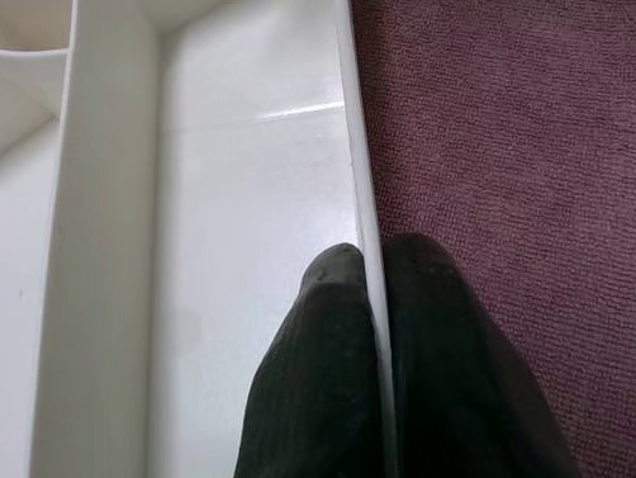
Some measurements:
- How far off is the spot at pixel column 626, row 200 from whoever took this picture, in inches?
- It's roughly 4.4 inches from the lens.
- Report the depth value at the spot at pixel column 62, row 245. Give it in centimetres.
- I'd say 10.5 centimetres.
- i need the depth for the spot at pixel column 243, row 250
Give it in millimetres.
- I'd estimate 135 millimetres.
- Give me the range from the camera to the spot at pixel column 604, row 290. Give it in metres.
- The camera is 0.108 metres from the spot at pixel column 604, row 290.
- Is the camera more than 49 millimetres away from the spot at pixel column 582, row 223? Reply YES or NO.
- YES
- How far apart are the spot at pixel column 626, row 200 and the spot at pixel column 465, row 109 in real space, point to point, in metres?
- Close to 0.043 metres.
